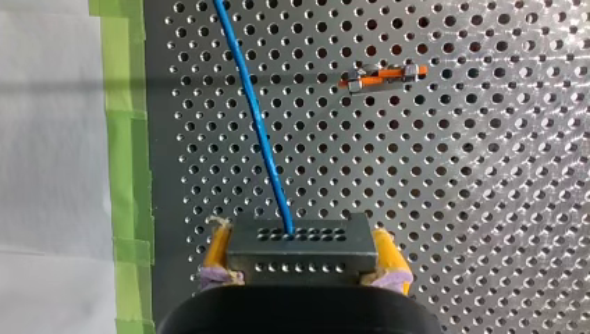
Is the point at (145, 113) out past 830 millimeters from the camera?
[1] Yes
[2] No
2
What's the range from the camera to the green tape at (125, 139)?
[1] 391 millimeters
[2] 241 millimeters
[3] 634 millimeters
1
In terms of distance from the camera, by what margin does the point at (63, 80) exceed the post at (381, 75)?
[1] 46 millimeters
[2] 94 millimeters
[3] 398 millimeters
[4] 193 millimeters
4
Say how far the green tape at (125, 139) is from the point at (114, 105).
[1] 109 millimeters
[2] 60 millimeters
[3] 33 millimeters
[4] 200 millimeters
3
